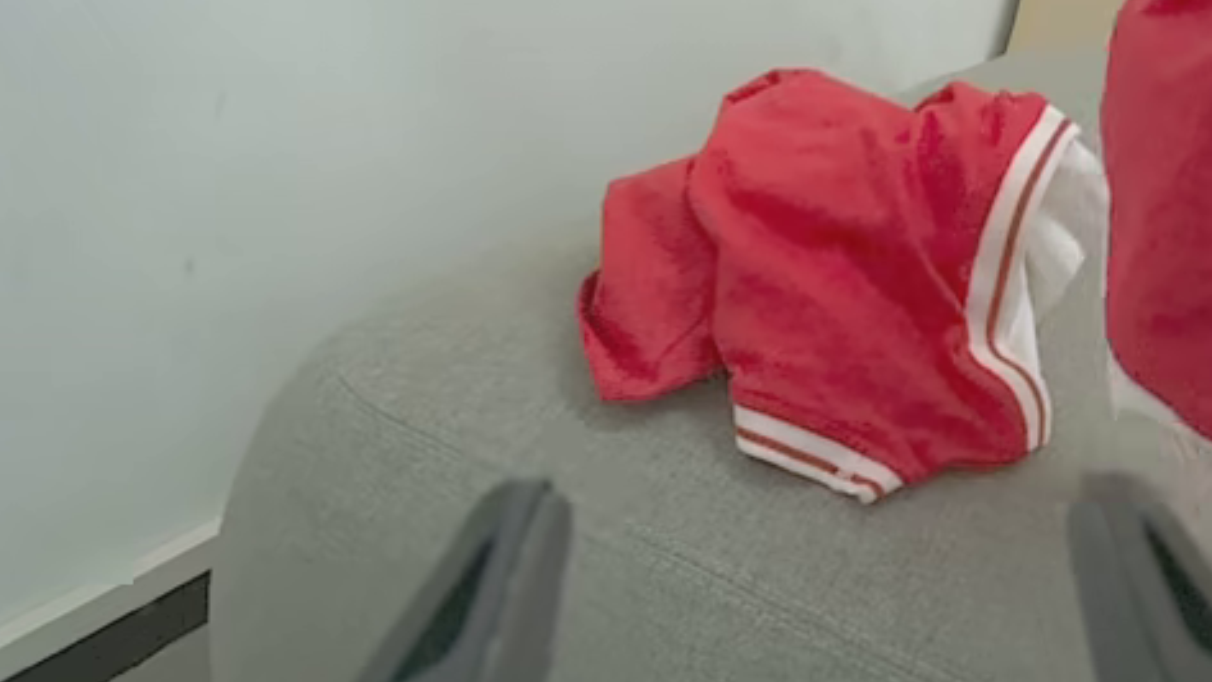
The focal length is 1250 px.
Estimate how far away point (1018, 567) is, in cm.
41.5
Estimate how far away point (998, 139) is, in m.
0.45
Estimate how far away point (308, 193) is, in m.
0.74
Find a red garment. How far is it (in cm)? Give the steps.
Pixel: (818, 252)
Edge pixels: (604, 212), (1034, 320)
Apparent size = sqrt((1034 - 604)^2 + (320 - 212)^2) = 443 px
Physical size: about 16.9 cm
Depth = focal length * physical size / apparent size = 1250 * 16.9 / 443 = 47.7 cm
